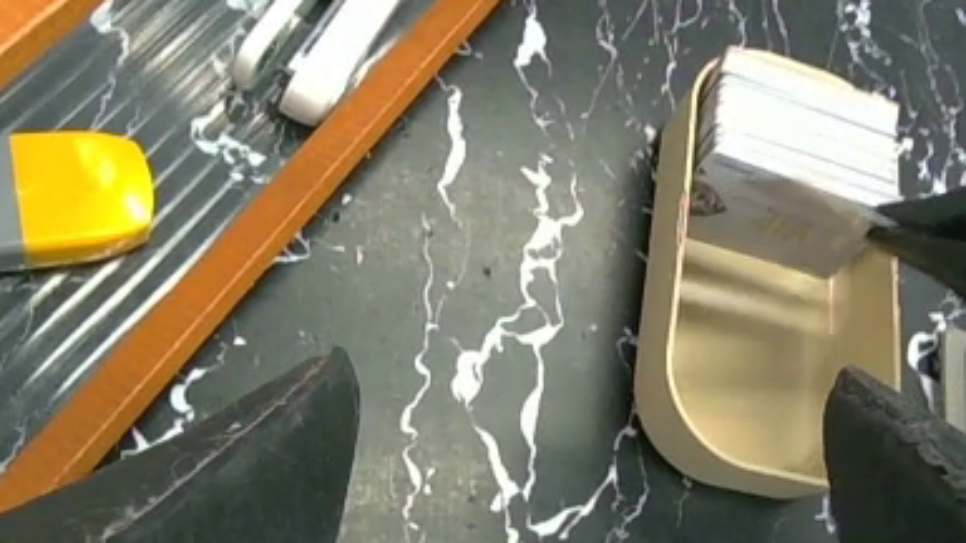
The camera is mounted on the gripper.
[request] After a 9 cm push forward along its pointing axis, is the end effector still shy of the tan tray near (748, 340)?
[reply] yes
[request] How far apart sideways are the gripper tips and the tan tray near (748, 340), and in what direction?
[reply] Should be 6.5 cm right.
